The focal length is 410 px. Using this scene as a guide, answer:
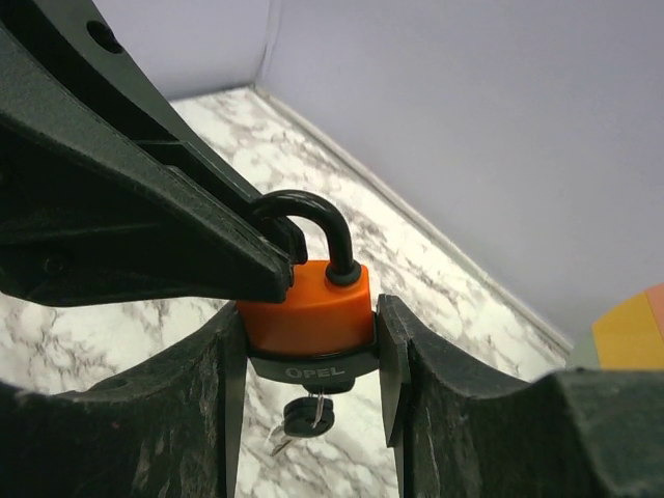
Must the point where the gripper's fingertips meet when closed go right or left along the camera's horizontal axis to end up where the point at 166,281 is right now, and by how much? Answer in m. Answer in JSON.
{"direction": "left", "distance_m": 0.045}

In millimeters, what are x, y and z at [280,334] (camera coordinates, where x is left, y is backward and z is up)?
(17, -130, -27)

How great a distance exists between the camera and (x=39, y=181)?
103 millimetres

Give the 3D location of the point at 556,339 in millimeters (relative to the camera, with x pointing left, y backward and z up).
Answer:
(-341, -621, -136)

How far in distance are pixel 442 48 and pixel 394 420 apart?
59.5cm

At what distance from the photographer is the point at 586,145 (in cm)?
50.8

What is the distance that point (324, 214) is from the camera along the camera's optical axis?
0.120m

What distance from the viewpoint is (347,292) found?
129 mm

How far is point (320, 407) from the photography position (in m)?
0.146

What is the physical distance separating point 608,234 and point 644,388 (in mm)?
603

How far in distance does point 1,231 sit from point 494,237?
637 mm

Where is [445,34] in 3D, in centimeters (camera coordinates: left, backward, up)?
(-15.6, -56.6, 30.2)

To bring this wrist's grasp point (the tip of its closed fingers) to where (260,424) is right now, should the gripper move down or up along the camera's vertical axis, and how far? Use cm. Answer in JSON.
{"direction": "down", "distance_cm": 15.7}

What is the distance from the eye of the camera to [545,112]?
0.524 m

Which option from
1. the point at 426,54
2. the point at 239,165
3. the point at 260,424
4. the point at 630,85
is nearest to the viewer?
the point at 260,424

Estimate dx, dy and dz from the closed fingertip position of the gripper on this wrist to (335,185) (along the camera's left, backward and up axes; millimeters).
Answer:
(-10, -552, 131)

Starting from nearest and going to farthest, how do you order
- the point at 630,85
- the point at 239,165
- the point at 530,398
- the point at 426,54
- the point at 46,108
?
the point at 530,398 < the point at 46,108 < the point at 630,85 < the point at 426,54 < the point at 239,165

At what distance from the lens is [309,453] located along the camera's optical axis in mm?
405

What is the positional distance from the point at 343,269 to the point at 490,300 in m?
0.560

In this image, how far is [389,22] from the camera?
0.613 metres

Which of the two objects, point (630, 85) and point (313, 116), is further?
point (313, 116)

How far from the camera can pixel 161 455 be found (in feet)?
0.205

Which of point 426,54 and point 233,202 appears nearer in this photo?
point 233,202

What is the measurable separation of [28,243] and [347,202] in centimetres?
57.9

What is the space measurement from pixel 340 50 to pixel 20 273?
0.678 meters

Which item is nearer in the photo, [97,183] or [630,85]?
[97,183]

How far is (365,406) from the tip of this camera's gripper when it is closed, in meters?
0.346
